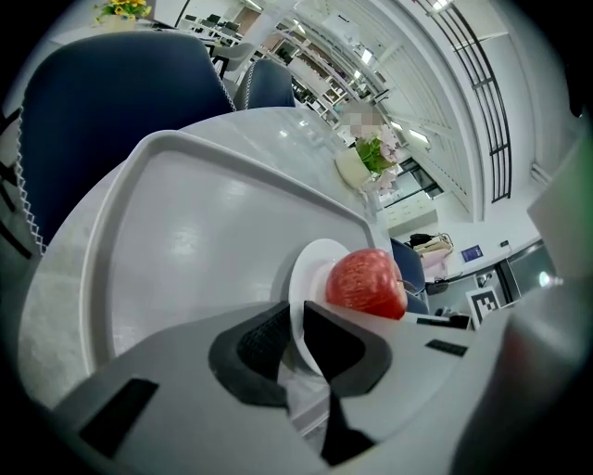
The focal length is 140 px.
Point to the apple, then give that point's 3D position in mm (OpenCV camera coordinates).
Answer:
(366, 284), at (61, 42, 111)

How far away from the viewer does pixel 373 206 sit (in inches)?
22.71

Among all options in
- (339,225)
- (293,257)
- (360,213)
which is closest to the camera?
(293,257)

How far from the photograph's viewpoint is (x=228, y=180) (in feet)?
0.428

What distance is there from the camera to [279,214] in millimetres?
158

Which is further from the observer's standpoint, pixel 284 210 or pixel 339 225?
pixel 339 225

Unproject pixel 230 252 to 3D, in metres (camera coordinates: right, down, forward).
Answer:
(-0.054, 0.014, 0.108)

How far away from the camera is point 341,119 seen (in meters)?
1.847

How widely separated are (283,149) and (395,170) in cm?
35.1

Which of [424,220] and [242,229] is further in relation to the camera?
[424,220]

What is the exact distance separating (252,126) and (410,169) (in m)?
6.846

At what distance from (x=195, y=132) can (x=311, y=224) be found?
194mm

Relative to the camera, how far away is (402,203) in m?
3.588

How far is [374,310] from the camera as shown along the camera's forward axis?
0.104 metres

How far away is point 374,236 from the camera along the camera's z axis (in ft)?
1.418

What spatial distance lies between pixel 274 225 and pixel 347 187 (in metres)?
0.348

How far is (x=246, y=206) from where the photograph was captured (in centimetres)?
13.4

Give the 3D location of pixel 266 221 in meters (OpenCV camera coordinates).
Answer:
(-0.032, -0.015, 0.144)
